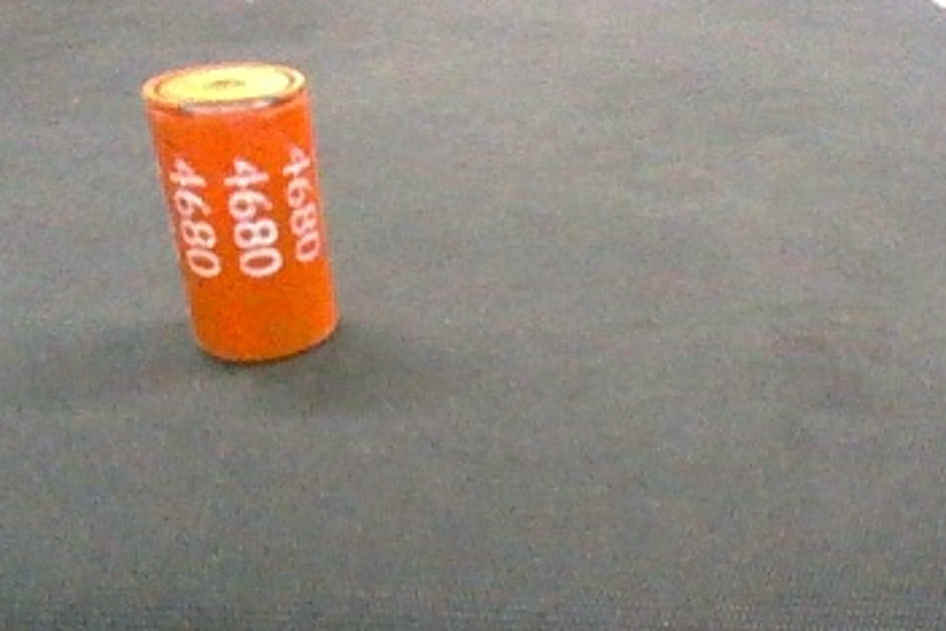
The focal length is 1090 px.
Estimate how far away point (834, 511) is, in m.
0.281
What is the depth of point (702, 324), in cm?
38.0
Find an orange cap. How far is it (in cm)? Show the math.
Location: (241, 211)
Endpoints: (222, 64), (265, 363)
Apparent size = √((265 − 222)² + (363 − 64)²) = 302 px
Actual size ≈ 9.1 cm
Depth = focal length × actual size ÷ apparent size = 1090 × 9.1 ÷ 302 = 32.8 cm
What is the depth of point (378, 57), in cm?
77.6
